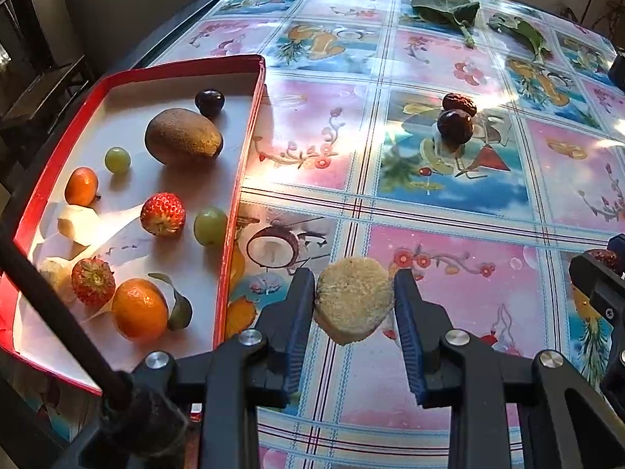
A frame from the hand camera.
[request] For a two-finger grasp, how wide is the pale round fruit slice at pixel (355, 294) in metres? Roughly is fine. Leave out the unit.
[reply] 0.03
[request] how far away is the pale round fruit slice at pixel (355, 294) from the red-rimmed tray at pixel (117, 110)
I need it in metres. Roughly is fine. Leave out the unit.
[reply] 0.32
[request] How far off is the green grape at pixel (212, 222) from the tangerine at pixel (140, 308) in metres? Roughly is fine. Leave out the unit.
[reply] 0.07
